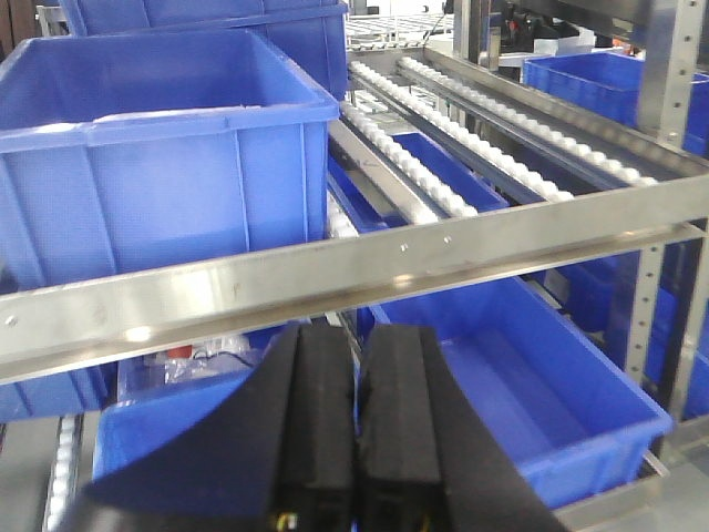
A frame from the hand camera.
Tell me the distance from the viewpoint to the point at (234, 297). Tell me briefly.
59.8 cm, roughly.
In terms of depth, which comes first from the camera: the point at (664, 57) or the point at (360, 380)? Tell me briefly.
The point at (360, 380) sits closer.
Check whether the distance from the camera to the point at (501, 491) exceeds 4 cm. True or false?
True.
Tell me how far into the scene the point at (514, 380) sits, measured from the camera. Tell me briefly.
The camera is 116.1 cm from the point at (514, 380).
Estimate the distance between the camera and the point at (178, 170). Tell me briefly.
Its depth is about 56.3 cm.
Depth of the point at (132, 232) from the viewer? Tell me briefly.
58.3 cm.
